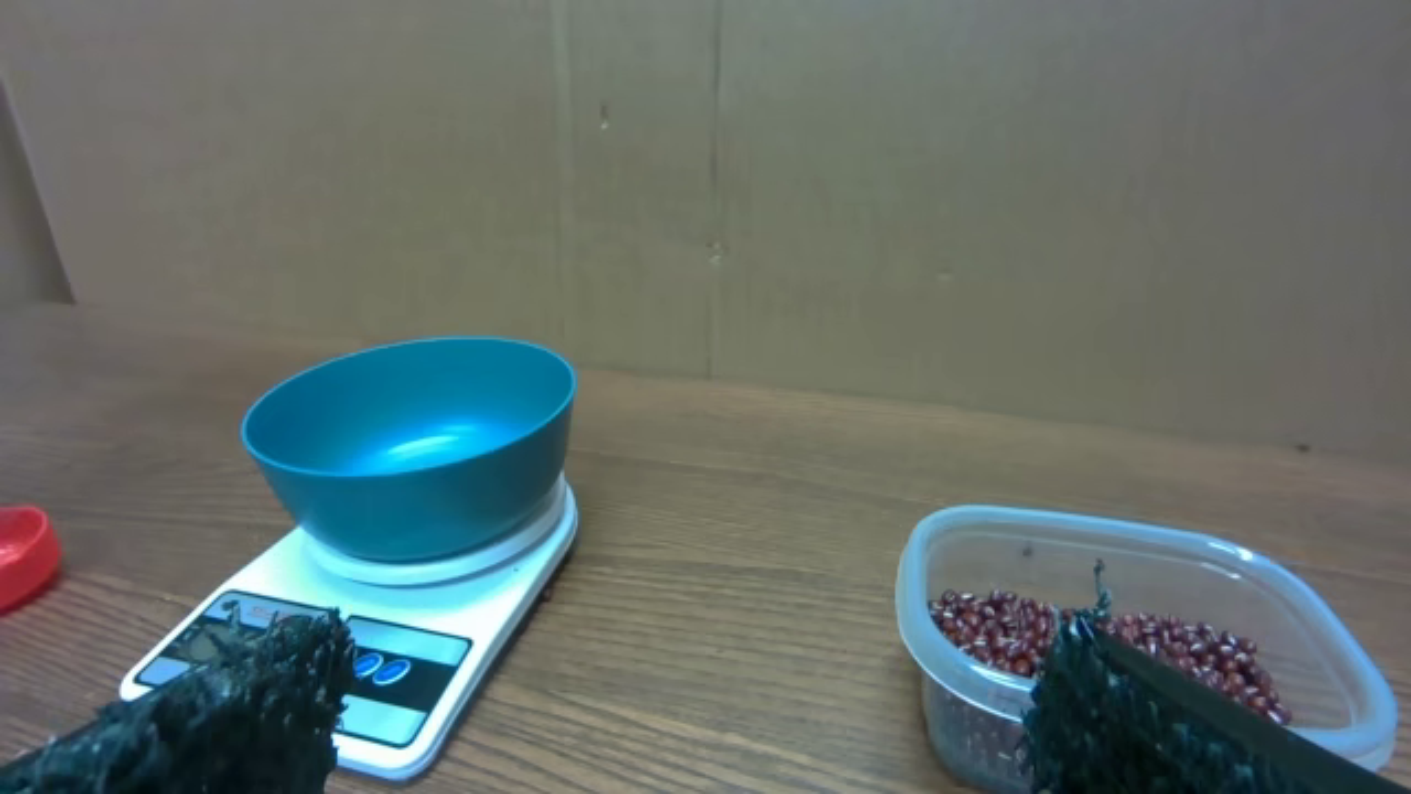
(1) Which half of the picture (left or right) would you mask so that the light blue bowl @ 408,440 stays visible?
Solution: right
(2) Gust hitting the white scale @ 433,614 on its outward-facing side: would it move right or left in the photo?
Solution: right
